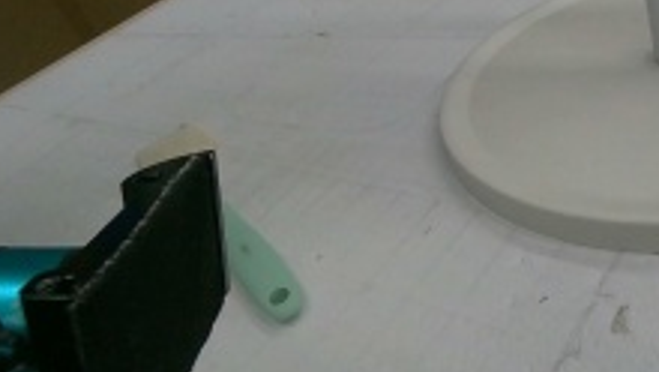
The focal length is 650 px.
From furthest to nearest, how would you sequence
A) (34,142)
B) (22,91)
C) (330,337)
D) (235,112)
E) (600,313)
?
(22,91) → (34,142) → (235,112) → (330,337) → (600,313)

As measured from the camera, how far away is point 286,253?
0.892 ft

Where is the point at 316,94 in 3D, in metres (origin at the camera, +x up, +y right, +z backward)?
(0.054, -0.007, -0.386)

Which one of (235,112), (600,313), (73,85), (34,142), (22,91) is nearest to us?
(600,313)

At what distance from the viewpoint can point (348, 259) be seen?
252 mm

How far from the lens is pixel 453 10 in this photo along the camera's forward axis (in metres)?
0.412

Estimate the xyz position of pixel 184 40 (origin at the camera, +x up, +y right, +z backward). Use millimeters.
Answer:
(127, -125, -583)

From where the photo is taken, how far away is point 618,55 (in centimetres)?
27.2

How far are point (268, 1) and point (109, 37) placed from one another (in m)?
0.204

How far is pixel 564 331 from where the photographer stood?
18.6cm

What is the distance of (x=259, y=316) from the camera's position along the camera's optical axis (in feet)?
0.810

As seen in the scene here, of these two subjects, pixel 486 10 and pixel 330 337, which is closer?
pixel 330 337

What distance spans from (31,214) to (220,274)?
343 mm

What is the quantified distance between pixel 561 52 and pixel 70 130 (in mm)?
361

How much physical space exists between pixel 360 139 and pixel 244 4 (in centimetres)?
33.5

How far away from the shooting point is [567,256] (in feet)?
0.685

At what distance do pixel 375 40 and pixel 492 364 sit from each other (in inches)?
10.83

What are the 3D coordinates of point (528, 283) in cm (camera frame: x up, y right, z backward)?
(-3.2, 6.5, -20.6)

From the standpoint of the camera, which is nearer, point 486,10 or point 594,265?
point 594,265

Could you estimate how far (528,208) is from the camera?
0.220 meters

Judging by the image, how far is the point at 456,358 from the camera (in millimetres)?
195

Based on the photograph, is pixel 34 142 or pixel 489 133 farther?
pixel 34 142

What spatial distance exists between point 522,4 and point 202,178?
33.6 cm
